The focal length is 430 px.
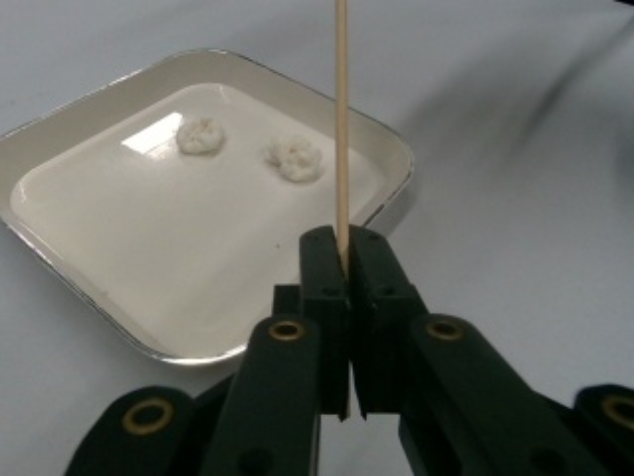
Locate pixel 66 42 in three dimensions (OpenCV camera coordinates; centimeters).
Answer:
(-16.3, -12.7, 26.7)

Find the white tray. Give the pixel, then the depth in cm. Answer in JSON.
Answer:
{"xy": [52, 149], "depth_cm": 19.4}

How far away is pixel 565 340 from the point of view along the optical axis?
0.546ft

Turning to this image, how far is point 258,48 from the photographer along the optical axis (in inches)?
11.23

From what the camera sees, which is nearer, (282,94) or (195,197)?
(195,197)

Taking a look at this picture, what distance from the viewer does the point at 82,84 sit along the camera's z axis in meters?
0.239

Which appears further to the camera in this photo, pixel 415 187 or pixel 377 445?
pixel 415 187

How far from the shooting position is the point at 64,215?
0.575 ft

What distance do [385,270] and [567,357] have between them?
0.377 feet

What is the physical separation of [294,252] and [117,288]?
0.227 ft

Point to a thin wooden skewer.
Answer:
(343, 119)

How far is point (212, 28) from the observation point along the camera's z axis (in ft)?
0.980

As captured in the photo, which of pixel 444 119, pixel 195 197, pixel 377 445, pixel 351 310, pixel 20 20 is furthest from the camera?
pixel 20 20

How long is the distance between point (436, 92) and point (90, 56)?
8.61 inches

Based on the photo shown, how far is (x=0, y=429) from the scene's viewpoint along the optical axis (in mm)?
123

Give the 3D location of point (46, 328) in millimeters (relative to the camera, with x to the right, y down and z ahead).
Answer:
(-96, 32, 145)

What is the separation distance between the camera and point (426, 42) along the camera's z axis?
315 mm

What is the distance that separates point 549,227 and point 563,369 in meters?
0.073

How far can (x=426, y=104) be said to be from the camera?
262 millimetres
